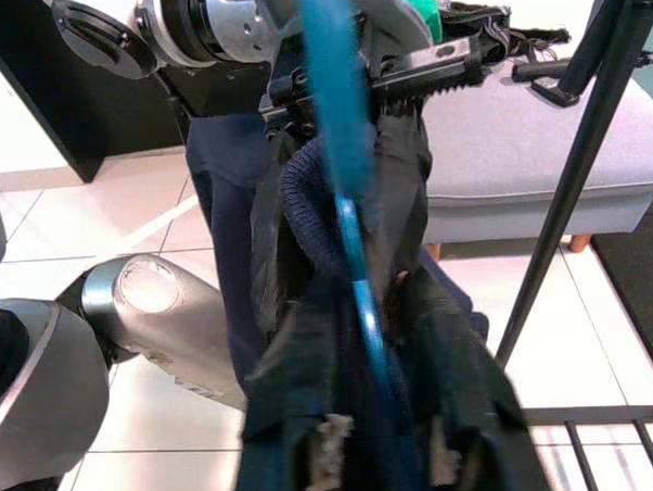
How far off is the spot at 473,256 from whoever took this picture? Measure in cm. Format: JSON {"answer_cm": 102}
Please report the distance between the lens and the spot at 490,145. Measure in cm. Format: JSON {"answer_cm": 81}
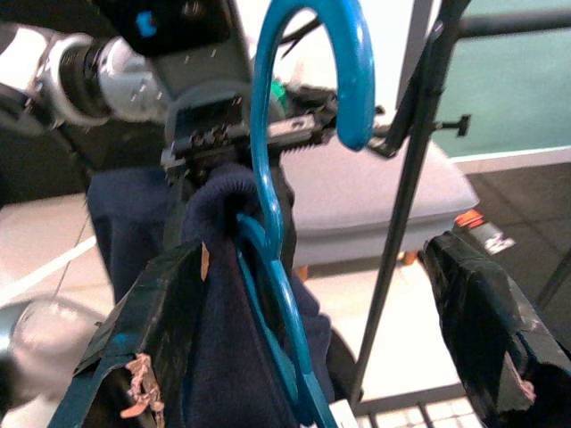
How far off is the spot at 154,304 from whoever took this picture? Measure in cm. Format: JSON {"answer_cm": 7}
Please report the distance between the lens and the spot at 330,233. Measure in cm. Format: JSON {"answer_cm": 87}
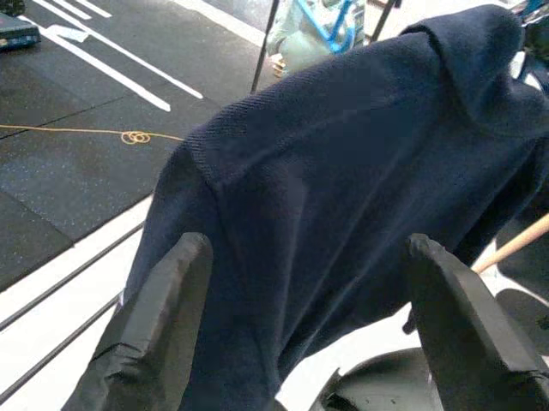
How far off is the spot at 120,201 from whoever took this picture? Measure in cm. Format: JSON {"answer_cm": 96}
Please report the distance between the lens and the spot at 176,79. Measure in cm. Format: JSON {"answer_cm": 149}
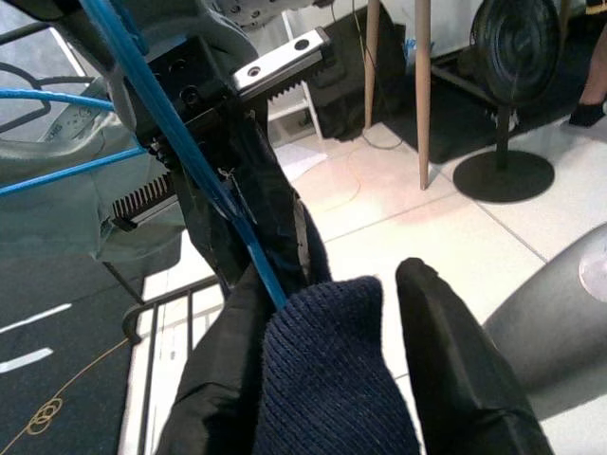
How far off is the spot at 424,122 from whoever took this picture? Measure in cm. Format: JSON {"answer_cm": 117}
Please report the distance between the lens and the spot at 485,354. Measure in cm. Format: JSON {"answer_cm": 7}
